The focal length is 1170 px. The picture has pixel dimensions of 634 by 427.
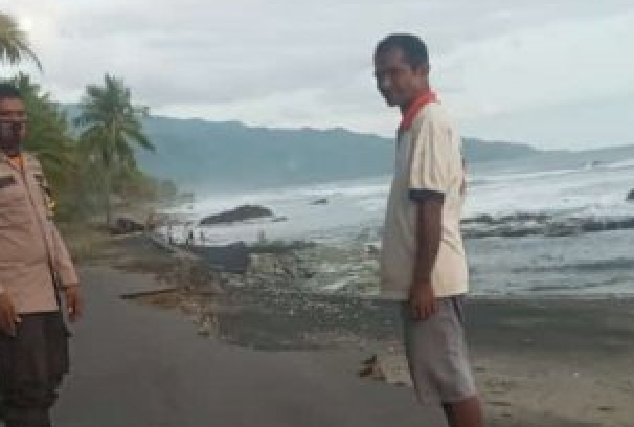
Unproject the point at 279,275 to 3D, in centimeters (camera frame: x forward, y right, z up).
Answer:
(2644, -85, -140)

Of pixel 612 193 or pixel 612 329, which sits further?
pixel 612 193

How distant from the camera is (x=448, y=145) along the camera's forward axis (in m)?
4.78

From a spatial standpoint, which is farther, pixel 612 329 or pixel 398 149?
pixel 612 329

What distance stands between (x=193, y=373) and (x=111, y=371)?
0.77m

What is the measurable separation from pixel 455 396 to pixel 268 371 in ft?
13.9

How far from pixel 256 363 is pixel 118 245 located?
28.9 meters

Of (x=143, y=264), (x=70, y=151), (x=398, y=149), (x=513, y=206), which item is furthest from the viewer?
(x=513, y=206)

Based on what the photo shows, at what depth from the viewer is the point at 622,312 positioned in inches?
613

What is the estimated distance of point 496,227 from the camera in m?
38.1

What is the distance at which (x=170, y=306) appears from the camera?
52.7ft

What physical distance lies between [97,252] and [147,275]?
1245 cm

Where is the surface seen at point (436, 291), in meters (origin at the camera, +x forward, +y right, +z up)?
(4.77, 0.49, -0.32)

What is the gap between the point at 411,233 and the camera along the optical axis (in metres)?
4.80

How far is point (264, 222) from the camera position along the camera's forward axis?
204 ft

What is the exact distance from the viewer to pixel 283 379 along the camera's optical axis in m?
8.45

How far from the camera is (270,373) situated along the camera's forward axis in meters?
8.81

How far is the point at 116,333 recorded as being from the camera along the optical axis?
11997mm

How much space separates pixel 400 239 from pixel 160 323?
8621 millimetres

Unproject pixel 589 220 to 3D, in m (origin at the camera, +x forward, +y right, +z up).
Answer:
(35.44, 8.22, -0.23)

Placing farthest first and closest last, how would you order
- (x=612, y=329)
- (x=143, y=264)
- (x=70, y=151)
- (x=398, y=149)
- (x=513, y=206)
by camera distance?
1. (x=513, y=206)
2. (x=70, y=151)
3. (x=143, y=264)
4. (x=612, y=329)
5. (x=398, y=149)

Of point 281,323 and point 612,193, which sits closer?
point 281,323

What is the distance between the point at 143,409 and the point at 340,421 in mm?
1439
